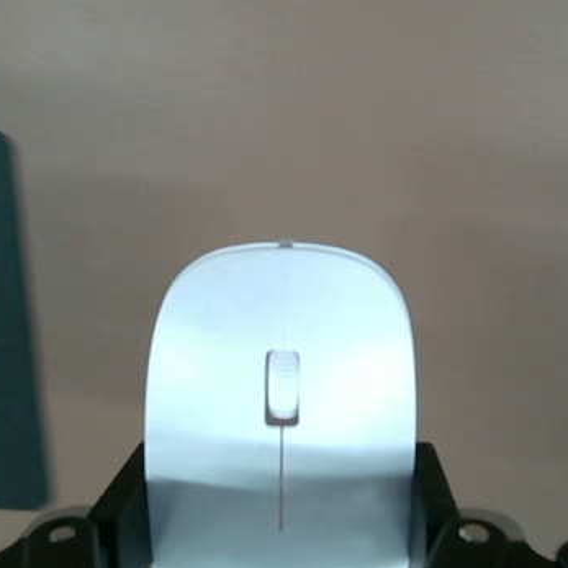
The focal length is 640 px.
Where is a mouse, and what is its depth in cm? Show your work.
Pixel: (280, 385)
Edge pixels: (144, 440), (414, 440)
Span in pixels = 414 − 144 = 270 px
Real span ≈ 5.5 cm
Depth = focal length × real span ÷ span in pixels = 640 × 5.5 ÷ 270 = 13.0 cm
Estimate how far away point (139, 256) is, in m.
0.311
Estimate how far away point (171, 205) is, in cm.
30.4
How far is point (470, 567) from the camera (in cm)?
10.4
